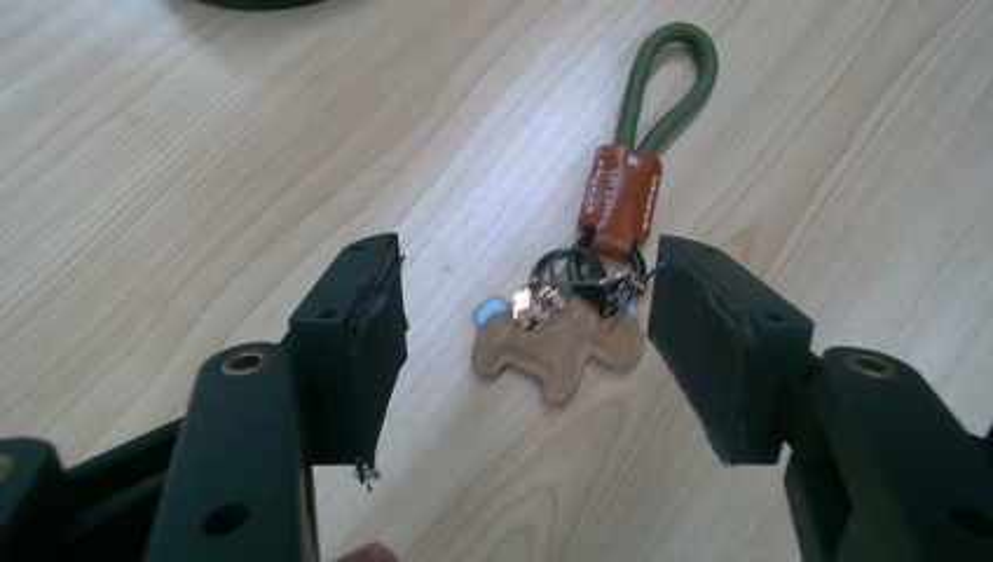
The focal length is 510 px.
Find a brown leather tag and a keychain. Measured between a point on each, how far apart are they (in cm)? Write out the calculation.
Brown leather tag: pixel (626, 174), depth ≈ 18.2 cm
Keychain: pixel (563, 324), depth ≈ 17.7 cm
Gap across the image ≈ 5.8 cm
Depth gap = 18.2 − 17.7 = 0.5 cm
Total distance = √(gap across the image² + depth gap²) = √(5.8² + 0.5²) = 5.8 cm
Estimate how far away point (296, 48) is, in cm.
21.0
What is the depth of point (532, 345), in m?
0.173
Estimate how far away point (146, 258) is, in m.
0.186
